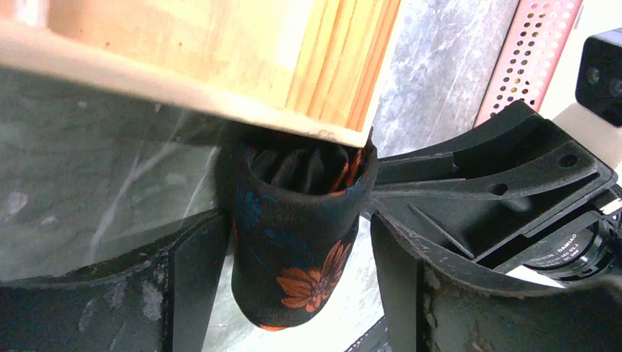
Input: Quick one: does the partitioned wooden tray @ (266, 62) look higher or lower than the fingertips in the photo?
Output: higher
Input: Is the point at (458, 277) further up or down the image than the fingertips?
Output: down
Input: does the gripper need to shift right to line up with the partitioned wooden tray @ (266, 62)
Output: nope
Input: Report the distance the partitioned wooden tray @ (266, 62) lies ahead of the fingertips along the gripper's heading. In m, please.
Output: approx. 0.046 metres
